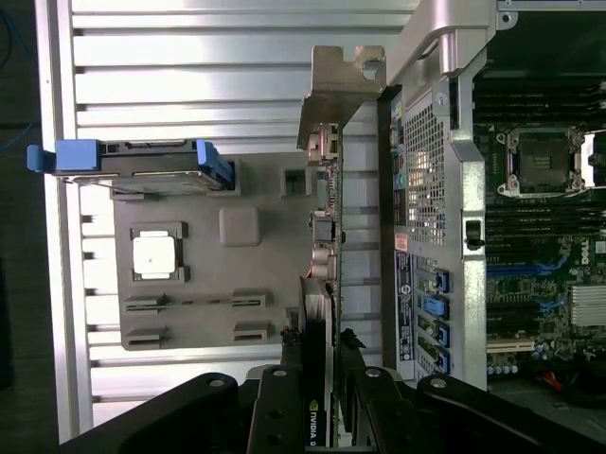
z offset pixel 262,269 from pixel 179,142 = 15.6 centimetres.
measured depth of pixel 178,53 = 40.1 centimetres.
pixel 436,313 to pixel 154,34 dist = 39.8 centimetres.
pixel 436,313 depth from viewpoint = 28.3 centimetres.
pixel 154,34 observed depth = 40.0 centimetres.
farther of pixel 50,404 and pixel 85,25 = Pixel 50,404.
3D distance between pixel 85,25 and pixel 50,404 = 137.4 centimetres.
